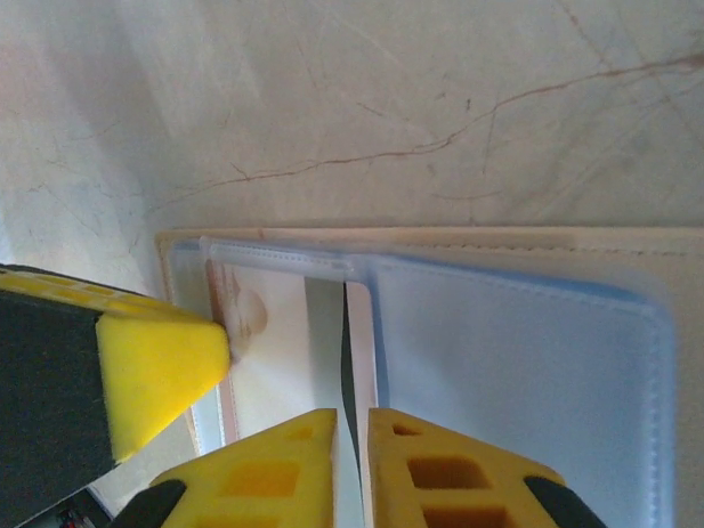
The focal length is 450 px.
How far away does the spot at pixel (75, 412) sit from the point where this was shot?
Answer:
Roughly 9.8cm
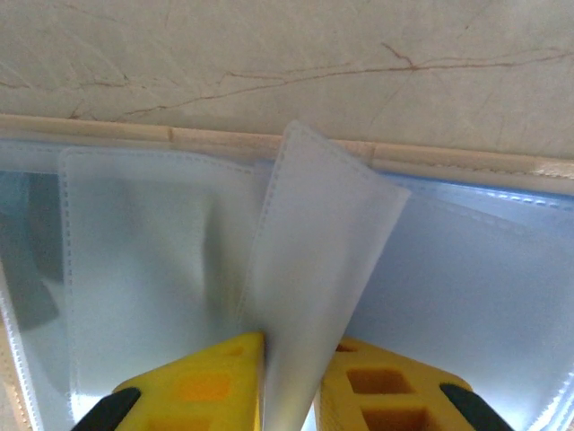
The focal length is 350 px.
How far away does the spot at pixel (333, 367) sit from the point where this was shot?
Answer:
Roughly 7.0cm
